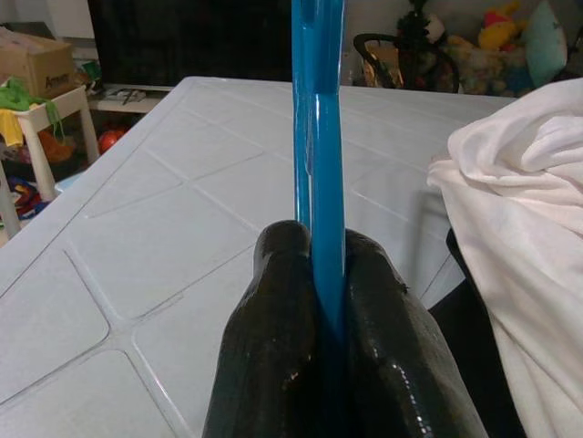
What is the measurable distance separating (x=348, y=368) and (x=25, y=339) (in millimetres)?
192

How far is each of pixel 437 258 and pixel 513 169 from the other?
3.03 inches

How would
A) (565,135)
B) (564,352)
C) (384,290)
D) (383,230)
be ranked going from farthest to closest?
(383,230), (565,135), (564,352), (384,290)

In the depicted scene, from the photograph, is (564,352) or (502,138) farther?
(502,138)

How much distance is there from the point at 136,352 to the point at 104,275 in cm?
7.0

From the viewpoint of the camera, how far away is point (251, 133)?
1.572 feet

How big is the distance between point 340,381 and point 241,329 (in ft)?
0.066

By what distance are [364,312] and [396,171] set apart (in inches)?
14.31

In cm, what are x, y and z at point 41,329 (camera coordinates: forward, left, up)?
(19.1, 13.2, -5.8)

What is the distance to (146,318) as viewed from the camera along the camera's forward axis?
0.202 metres

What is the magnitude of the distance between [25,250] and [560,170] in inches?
13.26

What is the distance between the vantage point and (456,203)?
0.259 metres

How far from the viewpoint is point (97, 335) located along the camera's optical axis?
0.624 feet

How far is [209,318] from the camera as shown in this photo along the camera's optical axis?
0.675 ft

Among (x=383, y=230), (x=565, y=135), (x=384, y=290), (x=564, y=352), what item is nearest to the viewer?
(x=384, y=290)

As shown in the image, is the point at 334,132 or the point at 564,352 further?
the point at 564,352

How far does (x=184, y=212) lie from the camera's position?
0.993 feet

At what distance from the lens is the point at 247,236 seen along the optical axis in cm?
27.7

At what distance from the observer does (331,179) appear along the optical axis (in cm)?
7.6

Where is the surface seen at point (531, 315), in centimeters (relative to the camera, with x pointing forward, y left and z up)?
(16.9, -10.8, -4.4)

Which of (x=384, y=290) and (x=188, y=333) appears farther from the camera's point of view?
(x=188, y=333)

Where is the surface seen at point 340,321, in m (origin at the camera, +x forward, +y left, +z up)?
(0.067, -0.008, -0.018)

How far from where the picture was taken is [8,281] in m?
0.221
